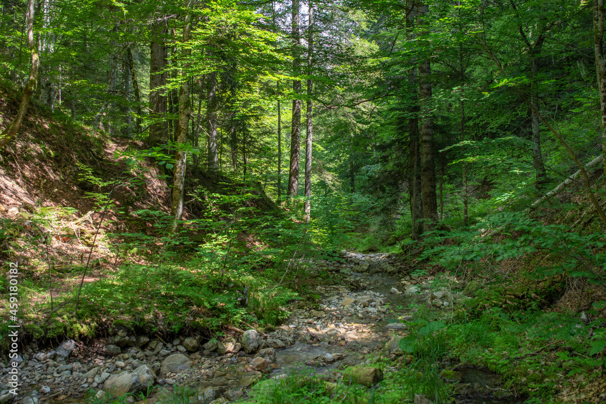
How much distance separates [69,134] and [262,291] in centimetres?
624

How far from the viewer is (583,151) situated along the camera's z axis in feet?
19.1

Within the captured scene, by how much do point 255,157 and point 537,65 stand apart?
1203 cm

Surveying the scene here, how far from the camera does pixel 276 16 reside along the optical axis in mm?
11625

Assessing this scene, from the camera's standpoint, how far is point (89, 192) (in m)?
6.52

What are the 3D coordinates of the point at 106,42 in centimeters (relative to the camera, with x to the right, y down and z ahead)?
(-554, -452, 834)

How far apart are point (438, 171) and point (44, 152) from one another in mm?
12782

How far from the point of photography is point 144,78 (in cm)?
2373

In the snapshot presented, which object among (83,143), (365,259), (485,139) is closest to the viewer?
(485,139)

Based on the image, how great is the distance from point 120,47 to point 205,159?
6384 mm

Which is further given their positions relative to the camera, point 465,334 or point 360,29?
point 360,29

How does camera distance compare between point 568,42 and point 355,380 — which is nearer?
point 355,380

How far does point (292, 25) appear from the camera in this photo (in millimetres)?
12656

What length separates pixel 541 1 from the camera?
5699mm

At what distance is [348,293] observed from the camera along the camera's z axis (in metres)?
7.86

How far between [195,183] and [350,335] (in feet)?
22.0

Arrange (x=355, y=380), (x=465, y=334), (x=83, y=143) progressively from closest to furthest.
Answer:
(x=355, y=380) → (x=465, y=334) → (x=83, y=143)

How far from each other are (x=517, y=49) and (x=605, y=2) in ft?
21.4

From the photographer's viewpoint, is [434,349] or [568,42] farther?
[568,42]

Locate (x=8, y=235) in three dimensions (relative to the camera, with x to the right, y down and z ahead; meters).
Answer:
(-4.61, 0.53, 4.62)

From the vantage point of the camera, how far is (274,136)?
2136cm

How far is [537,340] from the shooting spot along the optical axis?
356 cm

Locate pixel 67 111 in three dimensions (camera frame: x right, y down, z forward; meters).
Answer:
(-11.15, -4.31, 13.98)
